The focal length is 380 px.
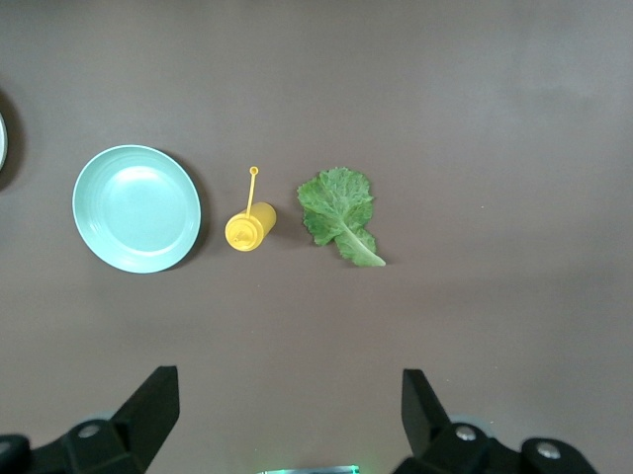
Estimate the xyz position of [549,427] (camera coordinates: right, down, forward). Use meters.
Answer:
(0.414, 0.340, 0.682)

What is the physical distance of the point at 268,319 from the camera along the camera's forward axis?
646 millimetres

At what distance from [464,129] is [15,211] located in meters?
0.73

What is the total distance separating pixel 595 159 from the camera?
1.937ft

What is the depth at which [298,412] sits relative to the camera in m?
0.68

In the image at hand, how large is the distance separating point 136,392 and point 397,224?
1.726 feet

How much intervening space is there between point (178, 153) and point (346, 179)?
0.868 feet

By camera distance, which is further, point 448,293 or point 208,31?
point 448,293

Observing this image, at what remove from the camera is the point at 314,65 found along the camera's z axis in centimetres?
56.7

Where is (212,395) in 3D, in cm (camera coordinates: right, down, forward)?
(-18.9, 27.9, 67.5)

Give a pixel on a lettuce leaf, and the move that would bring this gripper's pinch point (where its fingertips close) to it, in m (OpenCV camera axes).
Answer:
(338, 213), offset (0.041, -0.098, 0.426)

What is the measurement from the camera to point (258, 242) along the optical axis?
479mm

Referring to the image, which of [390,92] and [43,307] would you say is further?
[43,307]

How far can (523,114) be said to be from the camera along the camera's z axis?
578 mm

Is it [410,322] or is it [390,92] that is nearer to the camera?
[390,92]

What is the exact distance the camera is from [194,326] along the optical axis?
65.0 cm

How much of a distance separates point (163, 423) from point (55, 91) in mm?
632

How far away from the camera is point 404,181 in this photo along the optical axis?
0.60 meters
